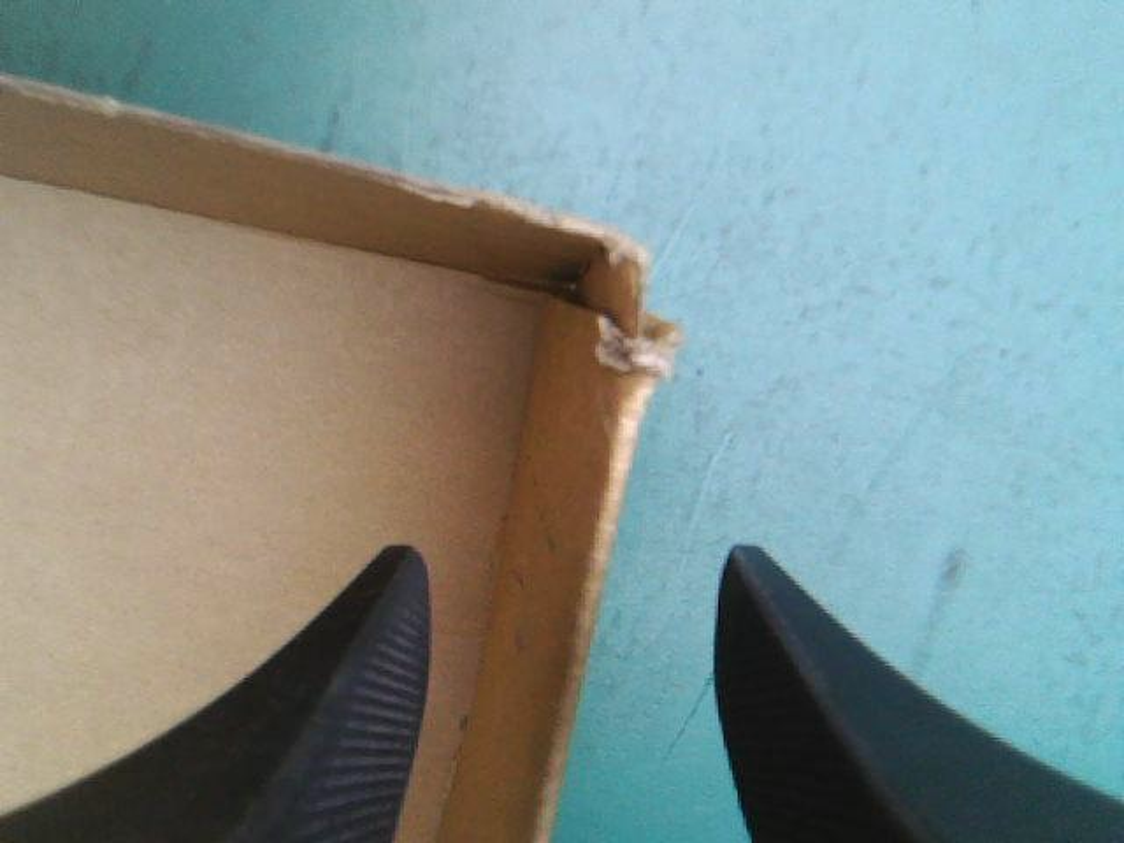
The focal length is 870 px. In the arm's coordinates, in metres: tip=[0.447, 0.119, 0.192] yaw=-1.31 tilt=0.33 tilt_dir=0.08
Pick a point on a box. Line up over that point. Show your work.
Box: pixel (287, 360)
Spot straight below the gripper: (537, 487)
Error right in the picture ≈ -0.064 m
Error up in the picture ≈ 0.032 m
Picture right, in the arm's axes = (cos(yaw), sin(yaw)) = (cos(-1.31), sin(-1.31)) = (0.258, -0.966)
Picture up, in the arm's axes = (-sin(yaw), cos(yaw)) = (0.966, 0.258)
Move = error right * picture right + error up * picture up = -0.064 * (0.258, -0.966) + 0.032 * (0.966, 0.258) = (0.014, 0.070) m
New position = tip + move = (0.447, 0.119) + (0.014, 0.070) = (0.461, 0.189) m
Length of the move = sqrt(0.014^2 + 0.070^2) = 0.071 m
Already lined up (within 0.02 m)? 0.071 >= 0.02, so no
